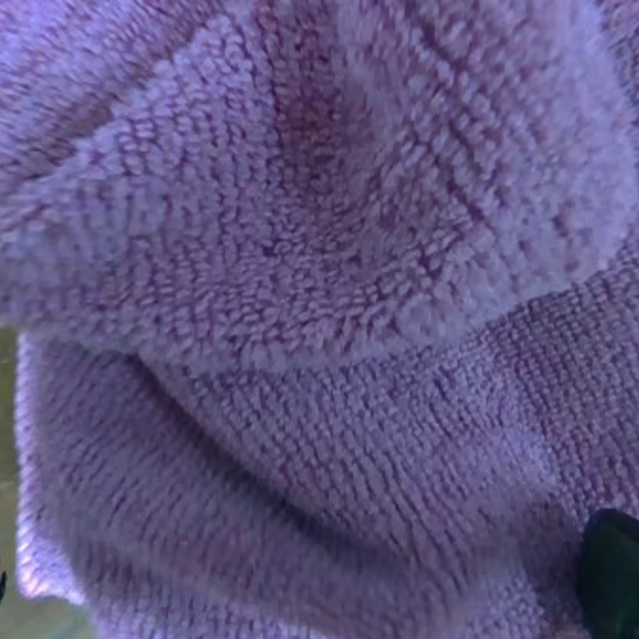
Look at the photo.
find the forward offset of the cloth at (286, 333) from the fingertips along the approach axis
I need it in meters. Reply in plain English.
0.008 m in the pointing direction.
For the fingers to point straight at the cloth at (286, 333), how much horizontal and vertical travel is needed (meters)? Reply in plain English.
Shift 0.001 m to the right and 0.035 m up.
